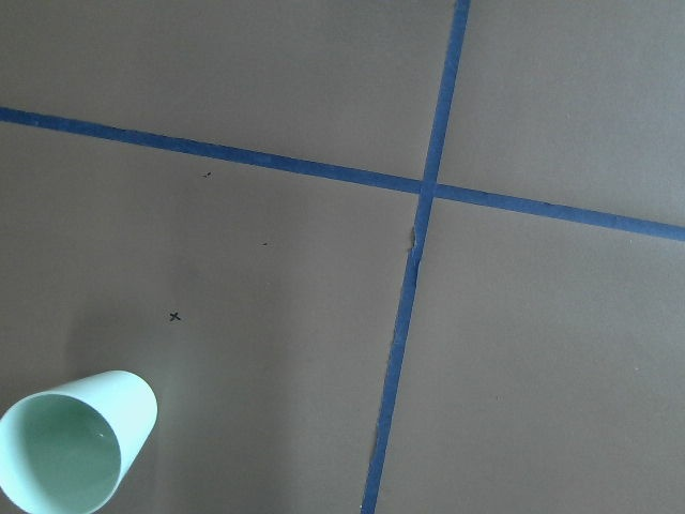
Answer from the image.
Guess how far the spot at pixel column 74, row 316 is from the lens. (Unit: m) 0.361 m
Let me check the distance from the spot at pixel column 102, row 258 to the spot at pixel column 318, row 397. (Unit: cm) 18.7 cm
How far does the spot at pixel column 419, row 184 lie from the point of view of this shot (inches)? 14.1 in
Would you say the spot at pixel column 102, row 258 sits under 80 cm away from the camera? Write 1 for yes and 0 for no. 1
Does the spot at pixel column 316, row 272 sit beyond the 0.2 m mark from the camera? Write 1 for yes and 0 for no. 1
